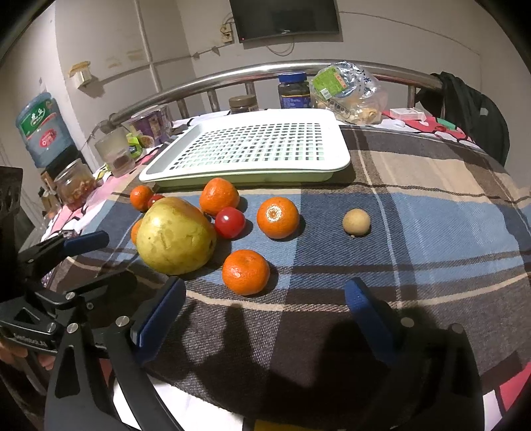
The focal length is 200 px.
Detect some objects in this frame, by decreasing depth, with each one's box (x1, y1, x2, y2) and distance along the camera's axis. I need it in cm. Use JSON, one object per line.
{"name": "glass jar", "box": [229, 94, 259, 114], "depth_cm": 44.3}
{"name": "clear plastic cup", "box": [95, 127, 135, 177], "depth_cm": 36.7}
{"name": "jar with blue lid", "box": [278, 72, 311, 109], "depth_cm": 36.6}
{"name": "clear plastic snack bag", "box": [310, 61, 388, 125], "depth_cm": 35.8}
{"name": "white plastic basket tray", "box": [139, 109, 350, 187], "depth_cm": 32.2}
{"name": "red cherry tomato", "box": [214, 207, 246, 239], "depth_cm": 19.4}
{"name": "small beige longan", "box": [342, 209, 370, 236], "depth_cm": 17.2}
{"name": "yellow green pear", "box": [136, 197, 216, 275], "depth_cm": 15.0}

